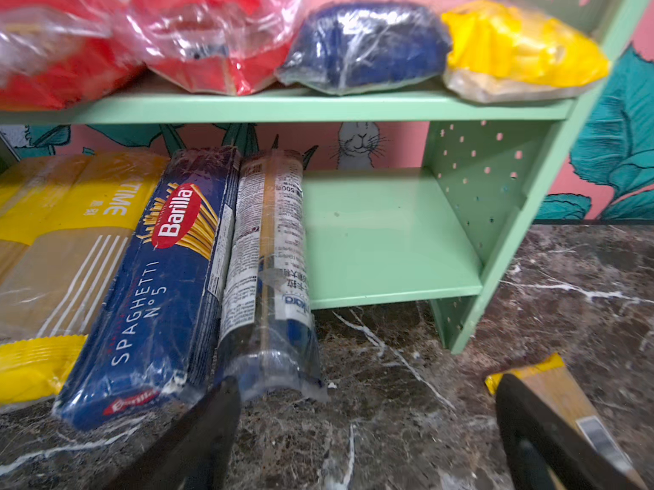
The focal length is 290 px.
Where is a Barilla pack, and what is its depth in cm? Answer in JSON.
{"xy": [145, 357], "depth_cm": 15.7}
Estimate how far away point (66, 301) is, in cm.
18.7
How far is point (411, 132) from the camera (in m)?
0.458
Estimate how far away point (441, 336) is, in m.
0.349
